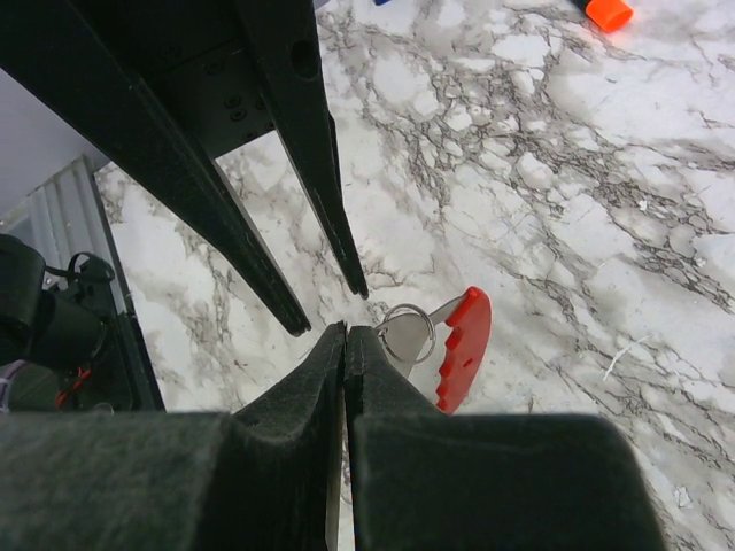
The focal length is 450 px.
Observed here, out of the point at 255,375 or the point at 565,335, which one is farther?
the point at 255,375

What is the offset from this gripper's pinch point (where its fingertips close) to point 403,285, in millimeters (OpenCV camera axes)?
(34, -12, 210)

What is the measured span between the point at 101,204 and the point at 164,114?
50.7cm

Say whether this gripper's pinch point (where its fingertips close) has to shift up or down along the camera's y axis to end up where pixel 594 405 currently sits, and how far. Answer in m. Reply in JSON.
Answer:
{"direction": "down", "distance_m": 0.062}

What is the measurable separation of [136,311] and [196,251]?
83mm

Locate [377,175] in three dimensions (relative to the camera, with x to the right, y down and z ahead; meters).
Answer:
(0.007, -0.094, 0.417)

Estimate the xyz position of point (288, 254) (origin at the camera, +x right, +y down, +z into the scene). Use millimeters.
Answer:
(-73, -21, 410)

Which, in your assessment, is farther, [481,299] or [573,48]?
[573,48]

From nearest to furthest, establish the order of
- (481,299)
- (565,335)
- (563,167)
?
(481,299) → (565,335) → (563,167)

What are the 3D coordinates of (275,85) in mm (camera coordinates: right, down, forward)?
(-25, -50, 118)

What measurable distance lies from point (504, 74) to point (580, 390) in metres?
0.30

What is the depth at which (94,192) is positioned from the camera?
1.818ft

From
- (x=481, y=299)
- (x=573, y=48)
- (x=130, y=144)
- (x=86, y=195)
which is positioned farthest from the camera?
(x=86, y=195)

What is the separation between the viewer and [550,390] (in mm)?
291

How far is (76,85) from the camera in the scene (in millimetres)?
99

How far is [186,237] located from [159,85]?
357mm

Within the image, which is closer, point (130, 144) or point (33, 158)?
point (130, 144)

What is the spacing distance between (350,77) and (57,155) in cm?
40.1

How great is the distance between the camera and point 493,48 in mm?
439

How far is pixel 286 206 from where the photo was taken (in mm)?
437

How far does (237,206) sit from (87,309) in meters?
0.37

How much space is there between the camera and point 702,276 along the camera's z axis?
0.29 m

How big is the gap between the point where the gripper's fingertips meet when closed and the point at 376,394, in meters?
0.06

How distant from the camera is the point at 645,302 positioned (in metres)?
0.30

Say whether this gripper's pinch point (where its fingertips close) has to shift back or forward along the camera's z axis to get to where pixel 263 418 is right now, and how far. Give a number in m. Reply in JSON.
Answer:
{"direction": "back", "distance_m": 0.075}

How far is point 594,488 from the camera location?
0.03 m

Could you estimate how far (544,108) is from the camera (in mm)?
389
